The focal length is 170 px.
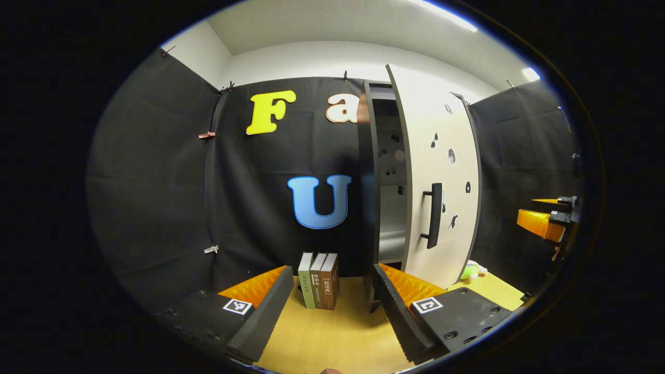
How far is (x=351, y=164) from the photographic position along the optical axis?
0.857m

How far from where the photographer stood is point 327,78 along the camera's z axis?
0.821m

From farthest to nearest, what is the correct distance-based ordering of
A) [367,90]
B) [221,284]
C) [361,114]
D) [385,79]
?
[385,79], [221,284], [361,114], [367,90]

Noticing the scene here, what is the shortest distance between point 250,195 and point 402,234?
79.3 centimetres

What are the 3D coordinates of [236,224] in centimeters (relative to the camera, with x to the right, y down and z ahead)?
(-52.3, 22.3, 78.2)

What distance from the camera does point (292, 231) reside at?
0.862m

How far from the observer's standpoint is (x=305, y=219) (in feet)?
2.823

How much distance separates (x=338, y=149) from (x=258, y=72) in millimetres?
880

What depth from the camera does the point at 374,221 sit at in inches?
17.74

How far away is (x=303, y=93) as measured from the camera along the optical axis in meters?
0.816

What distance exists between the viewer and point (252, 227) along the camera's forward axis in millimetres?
805

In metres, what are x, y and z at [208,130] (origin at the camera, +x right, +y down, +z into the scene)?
(-0.721, -0.385, 0.712)

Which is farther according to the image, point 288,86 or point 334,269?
point 288,86

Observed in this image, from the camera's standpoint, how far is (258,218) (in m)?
0.812

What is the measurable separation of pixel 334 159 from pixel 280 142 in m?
0.312

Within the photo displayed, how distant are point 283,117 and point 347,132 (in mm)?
370

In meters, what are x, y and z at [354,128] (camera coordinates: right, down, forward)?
(0.124, -0.376, 0.844)

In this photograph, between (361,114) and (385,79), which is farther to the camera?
(385,79)

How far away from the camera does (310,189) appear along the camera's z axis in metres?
0.854

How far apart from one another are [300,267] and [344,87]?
1.090 meters

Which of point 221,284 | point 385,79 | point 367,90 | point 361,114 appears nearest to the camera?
point 367,90

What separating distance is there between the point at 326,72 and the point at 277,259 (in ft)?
4.462

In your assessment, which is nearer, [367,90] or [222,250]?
[367,90]
